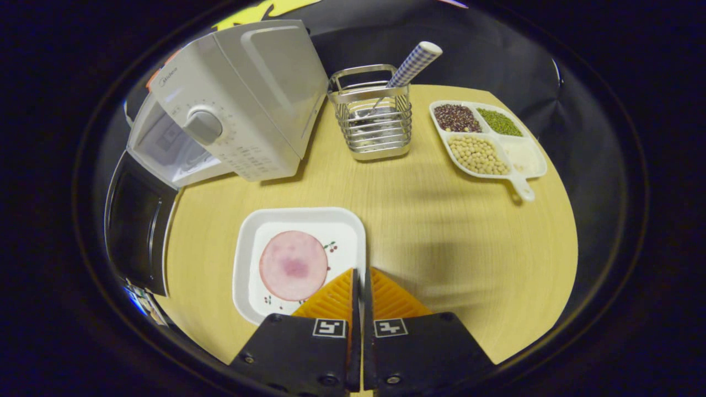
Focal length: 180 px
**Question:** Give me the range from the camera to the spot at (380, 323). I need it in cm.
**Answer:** 6.3cm

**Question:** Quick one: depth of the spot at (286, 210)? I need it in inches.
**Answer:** 6.8in

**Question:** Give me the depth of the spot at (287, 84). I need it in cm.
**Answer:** 15.6cm

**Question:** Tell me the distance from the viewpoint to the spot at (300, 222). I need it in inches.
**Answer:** 7.0in

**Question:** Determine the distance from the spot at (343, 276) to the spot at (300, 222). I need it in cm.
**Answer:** 8.3cm

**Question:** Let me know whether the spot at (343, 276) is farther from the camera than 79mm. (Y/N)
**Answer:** Y

